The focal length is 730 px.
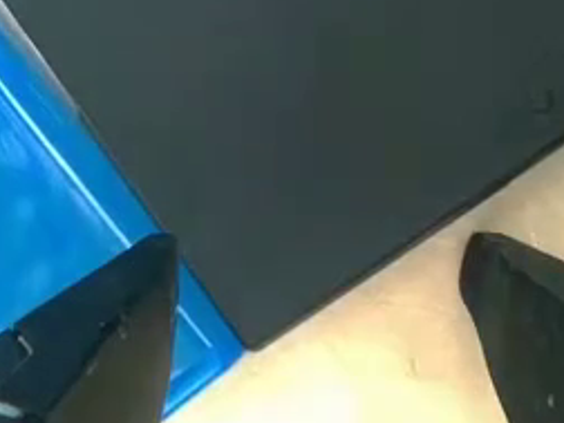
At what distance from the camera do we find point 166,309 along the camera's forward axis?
0.324ft

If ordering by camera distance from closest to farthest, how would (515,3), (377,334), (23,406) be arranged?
1. (23,406)
2. (515,3)
3. (377,334)

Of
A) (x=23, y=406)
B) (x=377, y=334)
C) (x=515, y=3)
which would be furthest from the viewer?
(x=377, y=334)

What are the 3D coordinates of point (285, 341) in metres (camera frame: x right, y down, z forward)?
(0.000, 0.021, 0.122)

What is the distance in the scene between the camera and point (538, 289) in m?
0.087

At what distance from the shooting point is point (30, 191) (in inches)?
5.33

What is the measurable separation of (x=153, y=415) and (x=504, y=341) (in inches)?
1.82

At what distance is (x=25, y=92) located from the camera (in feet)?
0.426

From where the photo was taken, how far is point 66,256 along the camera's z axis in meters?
0.135

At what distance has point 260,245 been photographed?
11.6 cm

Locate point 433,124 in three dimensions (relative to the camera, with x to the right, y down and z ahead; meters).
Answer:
(0.021, -0.012, 0.100)

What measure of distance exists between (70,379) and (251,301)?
0.056 meters

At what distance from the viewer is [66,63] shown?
122 millimetres

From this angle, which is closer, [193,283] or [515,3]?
[515,3]

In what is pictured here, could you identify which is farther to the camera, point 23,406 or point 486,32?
point 486,32

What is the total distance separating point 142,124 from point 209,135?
0.013m

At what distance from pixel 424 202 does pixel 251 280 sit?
32 mm

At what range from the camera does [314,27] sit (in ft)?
0.337

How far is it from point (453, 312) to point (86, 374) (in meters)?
0.062

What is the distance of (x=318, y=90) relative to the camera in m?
0.105

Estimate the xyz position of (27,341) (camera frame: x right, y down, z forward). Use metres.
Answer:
(-0.025, 0.013, 0.073)

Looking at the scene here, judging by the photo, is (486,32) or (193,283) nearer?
(486,32)

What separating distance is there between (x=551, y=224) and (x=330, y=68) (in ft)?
0.124
